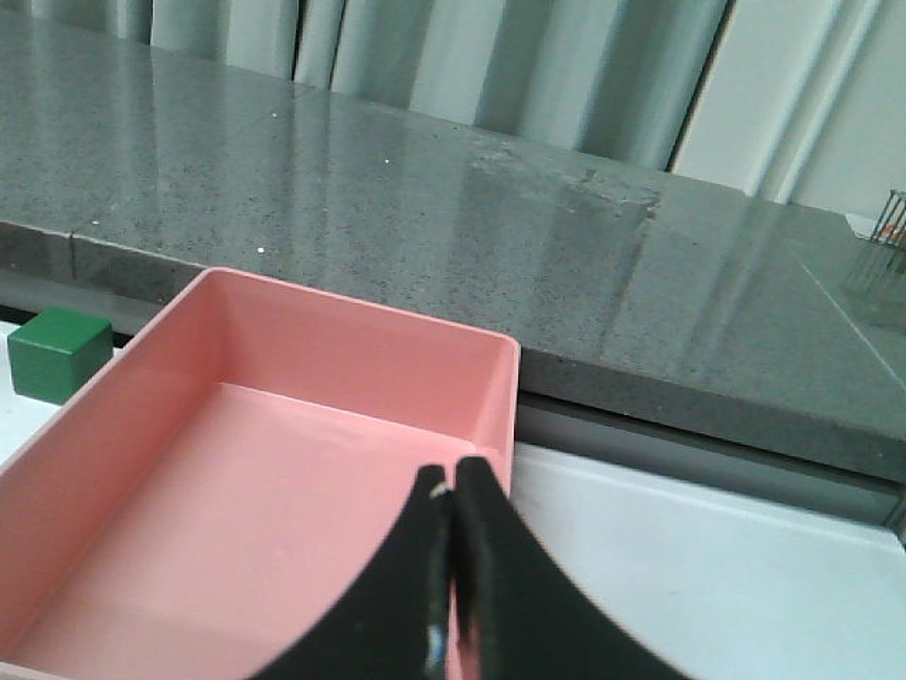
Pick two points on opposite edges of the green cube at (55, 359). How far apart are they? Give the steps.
Physical size ≈ 6.7 cm
Edges: (46, 399), (68, 310)
Size in pixels = √((68 - 46)² + (399 - 310)²) = 92 px
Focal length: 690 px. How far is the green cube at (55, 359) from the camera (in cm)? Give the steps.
Depth = focal length × physical size / size in pixels = 690 × 6.7 / 92 = 50.2 cm
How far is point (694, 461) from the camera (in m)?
0.57
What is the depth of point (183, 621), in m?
0.38
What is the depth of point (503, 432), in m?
0.45
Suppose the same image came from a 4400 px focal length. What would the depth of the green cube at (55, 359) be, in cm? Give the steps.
Depth = focal length × physical size / size in pixels = 4400 × 6.7 / 92 = 320.4 cm
